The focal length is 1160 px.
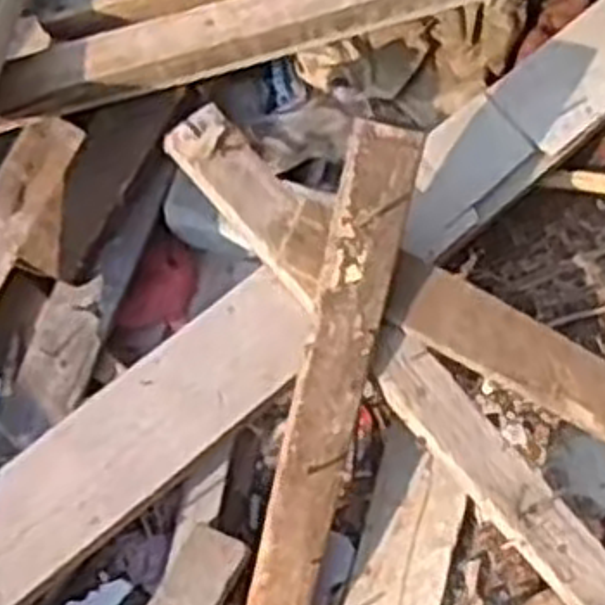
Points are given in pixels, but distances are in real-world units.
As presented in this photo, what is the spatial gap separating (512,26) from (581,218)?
22.8 cm

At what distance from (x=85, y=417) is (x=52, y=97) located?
0.997ft

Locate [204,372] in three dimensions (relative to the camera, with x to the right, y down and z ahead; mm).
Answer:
(-90, 65, 1081)

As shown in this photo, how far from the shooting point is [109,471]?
1049 millimetres

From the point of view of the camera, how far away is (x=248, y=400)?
106.9 centimetres

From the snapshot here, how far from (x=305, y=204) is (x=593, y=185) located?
1.278 ft

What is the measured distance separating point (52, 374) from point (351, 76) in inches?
17.88

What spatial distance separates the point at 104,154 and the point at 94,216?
6.4cm

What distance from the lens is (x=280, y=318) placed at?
1090mm

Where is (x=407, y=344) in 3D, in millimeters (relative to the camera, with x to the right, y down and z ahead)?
(97, 40, 1076)

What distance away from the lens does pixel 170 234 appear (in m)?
1.28

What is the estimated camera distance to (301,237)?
3.514 feet

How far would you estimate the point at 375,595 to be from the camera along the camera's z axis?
1155mm

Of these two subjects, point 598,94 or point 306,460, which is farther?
point 598,94

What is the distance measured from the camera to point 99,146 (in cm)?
119.5

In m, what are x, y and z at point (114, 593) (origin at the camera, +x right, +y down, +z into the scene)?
(-0.193, 0.300, 1.197)

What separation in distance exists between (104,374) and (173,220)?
0.18m

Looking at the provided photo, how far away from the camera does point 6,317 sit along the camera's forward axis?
48.80 inches

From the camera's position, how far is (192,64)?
112.7 cm
